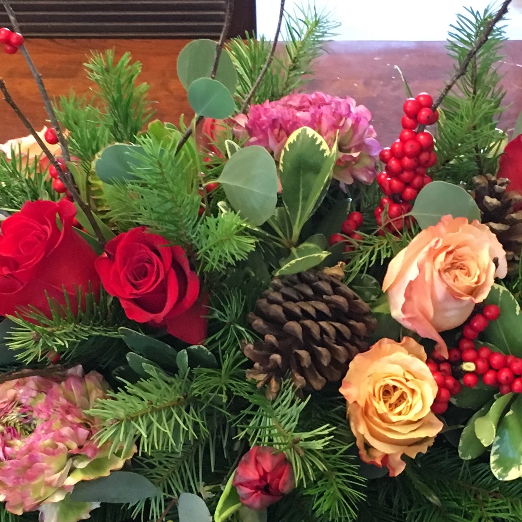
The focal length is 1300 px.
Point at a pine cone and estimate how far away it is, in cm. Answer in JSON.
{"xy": [307, 331], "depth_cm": 66.1}
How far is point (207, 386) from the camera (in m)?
0.685
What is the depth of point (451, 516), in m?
0.711
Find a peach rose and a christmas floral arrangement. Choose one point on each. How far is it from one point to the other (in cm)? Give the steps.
Peach rose: at (444, 276), depth ≈ 66.3 cm
Christmas floral arrangement: at (321, 402), depth ≈ 70.4 cm
Offset in the image plane ≈ 9.0 cm
Depth offset = 70.4 - 66.3 = 4.1 cm
Straight-line distance = sqrt(offset in the image plane^2 + depth offset^2) = sqrt(9.0^2 + 4.1^2) = 9.9 cm
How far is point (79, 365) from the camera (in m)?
0.706
